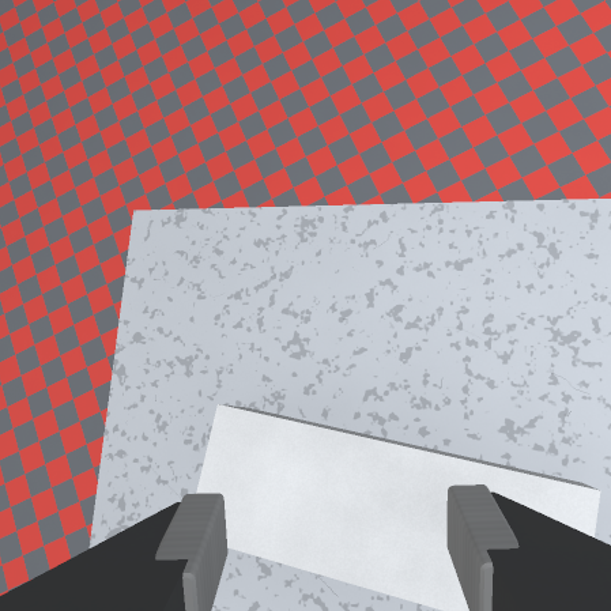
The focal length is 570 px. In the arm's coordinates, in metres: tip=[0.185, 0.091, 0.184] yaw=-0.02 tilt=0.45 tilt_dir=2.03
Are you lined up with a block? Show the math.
Block: pixel (361, 502)
Where the gripper would land: (392, 481)
Gap right in the picture ≈ -0.011 m
Gap up in the picture ≈ -0.007 m
Picture right, in the arm's axes = (cos(yaw), sin(yaw)) = (cos(-0.02), sin(-0.02)) = (1.000, -0.020)
Picture up, in the arm's axes = (-sin(yaw), cos(yaw)) = (0.020, 1.000)
Move = gap right * picture right + gap up * picture up = -0.011 * (1.000, -0.020) + (-0.007) * (0.020, 1.000) = (-0.011, -0.007) m
New position = tip + move = (0.185, 0.091) + (-0.011, -0.007) = (0.174, 0.084) m
Length of the move = sqrt((-0.011)^2 + (-0.007)^2) = 0.013 m
Lined up (within 0.02 m)? 0.013 < 0.02, so yes
